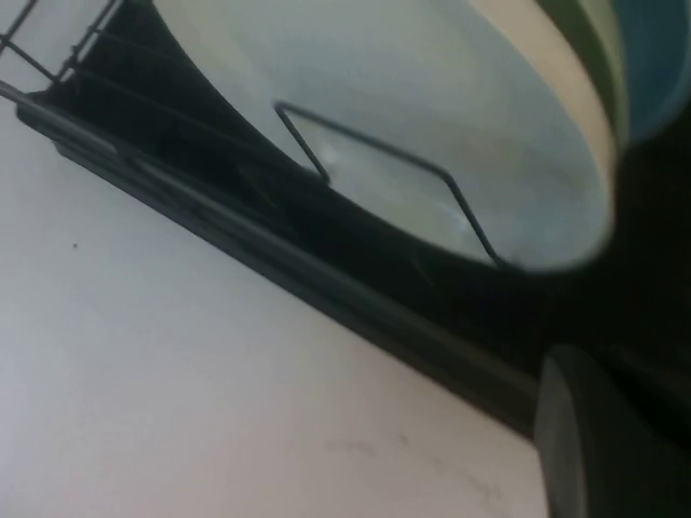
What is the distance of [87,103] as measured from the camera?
0.444 metres

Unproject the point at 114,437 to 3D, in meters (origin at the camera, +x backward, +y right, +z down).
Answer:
(-0.362, -0.122, 0.095)

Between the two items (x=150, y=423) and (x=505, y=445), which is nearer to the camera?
(x=505, y=445)

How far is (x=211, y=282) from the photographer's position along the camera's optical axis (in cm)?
37.9

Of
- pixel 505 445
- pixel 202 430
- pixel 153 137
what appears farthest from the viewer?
pixel 153 137

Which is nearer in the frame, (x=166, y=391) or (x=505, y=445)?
(x=505, y=445)

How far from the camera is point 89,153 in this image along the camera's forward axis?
0.404 m

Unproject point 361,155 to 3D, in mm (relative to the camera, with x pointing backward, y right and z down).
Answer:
(-301, 11, -51)

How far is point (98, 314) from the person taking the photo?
1.309 feet

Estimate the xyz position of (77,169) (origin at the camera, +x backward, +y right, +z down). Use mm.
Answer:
(-455, -180, -67)

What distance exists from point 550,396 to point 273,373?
0.243 metres

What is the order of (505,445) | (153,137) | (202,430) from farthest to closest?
1. (153,137)
2. (202,430)
3. (505,445)

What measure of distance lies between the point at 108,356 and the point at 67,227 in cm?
10.5

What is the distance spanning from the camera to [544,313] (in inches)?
11.49

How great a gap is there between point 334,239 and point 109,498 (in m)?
0.182

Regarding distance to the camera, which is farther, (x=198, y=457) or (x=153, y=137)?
(x=153, y=137)

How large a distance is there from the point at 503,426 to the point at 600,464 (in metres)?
0.228

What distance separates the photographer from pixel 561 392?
10.2cm

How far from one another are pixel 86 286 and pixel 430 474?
0.243 m

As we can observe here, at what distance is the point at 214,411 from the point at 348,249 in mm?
112

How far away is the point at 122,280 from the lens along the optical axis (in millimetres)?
403

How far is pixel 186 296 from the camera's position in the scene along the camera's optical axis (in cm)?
38.1

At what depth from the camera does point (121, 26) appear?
460 mm
